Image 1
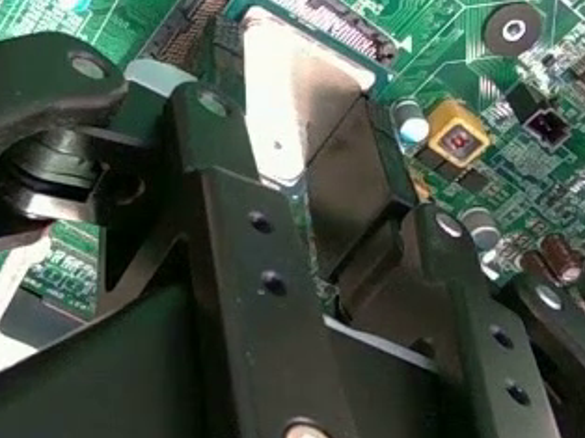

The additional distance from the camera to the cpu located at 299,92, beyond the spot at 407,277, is 3 cm.
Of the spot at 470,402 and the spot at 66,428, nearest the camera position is the spot at 66,428.
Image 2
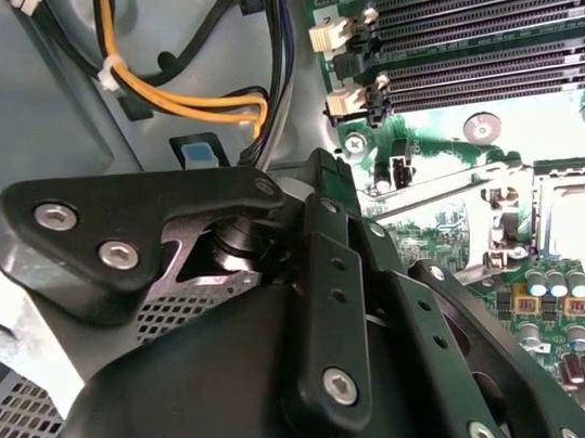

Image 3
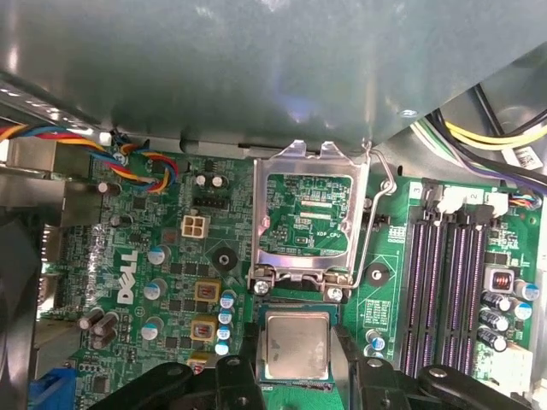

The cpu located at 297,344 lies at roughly 16 cm from the camera.
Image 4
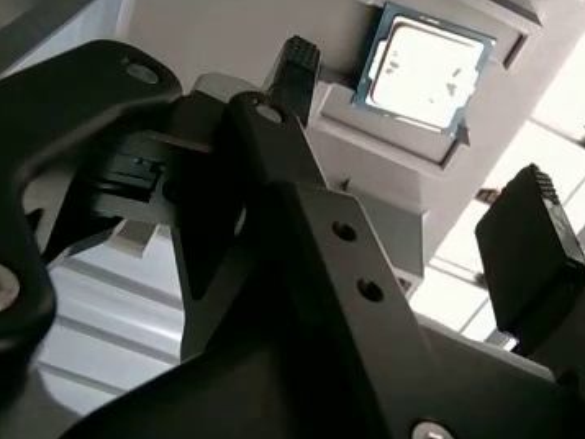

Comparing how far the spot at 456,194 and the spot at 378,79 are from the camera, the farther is the spot at 456,194.
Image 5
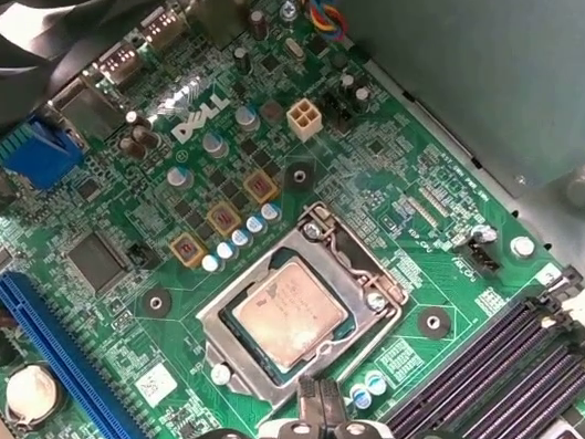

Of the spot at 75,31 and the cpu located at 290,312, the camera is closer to the spot at 75,31.
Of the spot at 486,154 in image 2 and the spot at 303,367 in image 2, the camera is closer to the spot at 303,367 in image 2.
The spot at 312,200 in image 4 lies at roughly 9 cm from the camera.
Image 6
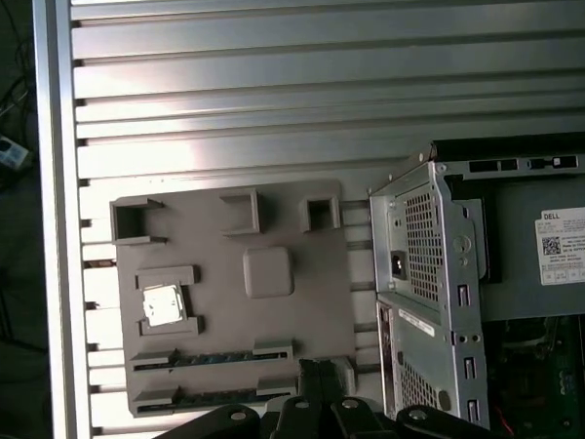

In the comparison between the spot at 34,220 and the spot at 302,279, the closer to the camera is the spot at 302,279.
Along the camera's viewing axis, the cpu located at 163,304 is 35 cm out.
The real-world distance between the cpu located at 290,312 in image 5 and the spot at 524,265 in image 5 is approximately 9 cm.
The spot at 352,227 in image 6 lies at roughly 38 cm from the camera.
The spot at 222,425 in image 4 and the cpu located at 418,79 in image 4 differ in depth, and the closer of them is the spot at 222,425 in image 4.
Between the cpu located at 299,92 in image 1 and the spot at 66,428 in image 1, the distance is 10 cm.
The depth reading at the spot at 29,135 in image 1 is 9 cm.
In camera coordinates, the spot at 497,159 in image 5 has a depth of 16 cm.
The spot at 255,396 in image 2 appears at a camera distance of 7 cm.
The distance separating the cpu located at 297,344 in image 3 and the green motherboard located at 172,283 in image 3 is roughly 7 cm.
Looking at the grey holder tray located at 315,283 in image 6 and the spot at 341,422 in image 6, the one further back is the grey holder tray located at 315,283 in image 6.
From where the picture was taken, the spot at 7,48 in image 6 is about 124 cm away.
